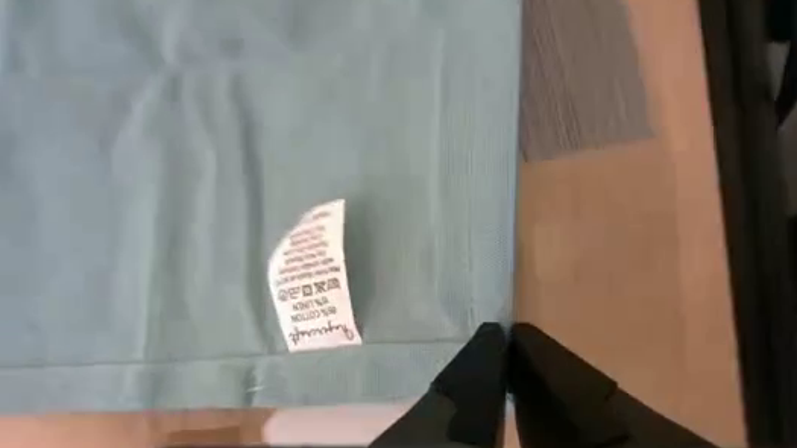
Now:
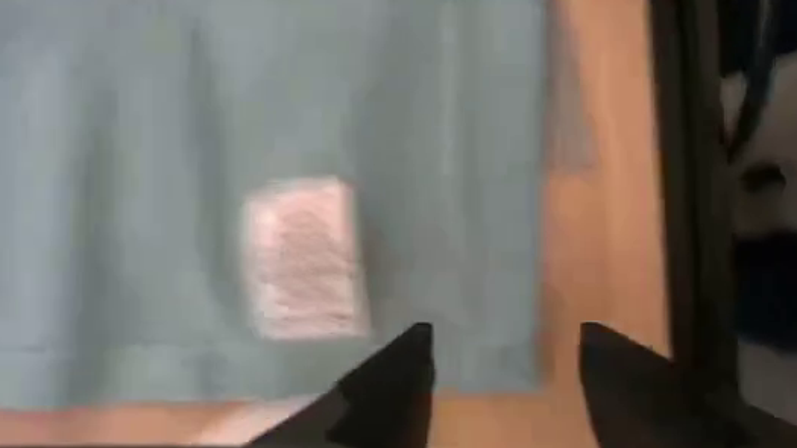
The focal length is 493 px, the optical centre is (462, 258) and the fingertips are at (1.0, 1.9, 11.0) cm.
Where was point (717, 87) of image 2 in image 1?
[763, 50]
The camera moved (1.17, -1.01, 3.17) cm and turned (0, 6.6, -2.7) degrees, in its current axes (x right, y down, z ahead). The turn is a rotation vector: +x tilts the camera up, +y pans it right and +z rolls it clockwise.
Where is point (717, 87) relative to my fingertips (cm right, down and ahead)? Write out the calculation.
In image 1: (763, 50)
Lens distortion: small, but the point shifts too little to triangulate reliably
Depth ≈ 14.0 cm
Right of the camera = (x − centre x) × depth / focal length = (717 − 462) × 14.0 / 493 = 7.2 cm
Down from the camera = (y − centre y) × depth / focal length = (87 − 258) × 14.0 / 493 = -4.9 cm
Offset = (right, down, depth) − fingertips = (7.2, -4.9, 14.0) − (1.0, 1.9, 11.0) = (6.2, -6.8, 3.0) cm
Would closing now pinch that exact spot? no
